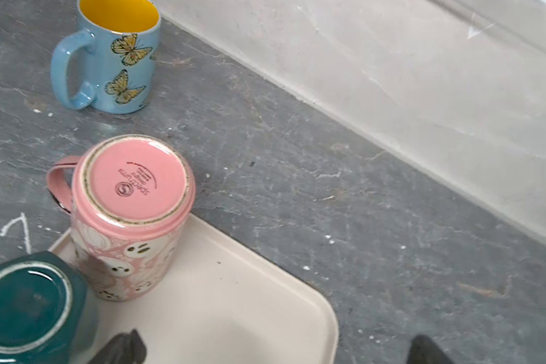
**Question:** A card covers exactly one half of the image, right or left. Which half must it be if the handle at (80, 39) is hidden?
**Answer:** left

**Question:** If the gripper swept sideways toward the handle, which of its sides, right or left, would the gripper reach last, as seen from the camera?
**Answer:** left

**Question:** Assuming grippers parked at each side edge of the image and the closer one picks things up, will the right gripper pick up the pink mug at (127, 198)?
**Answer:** no

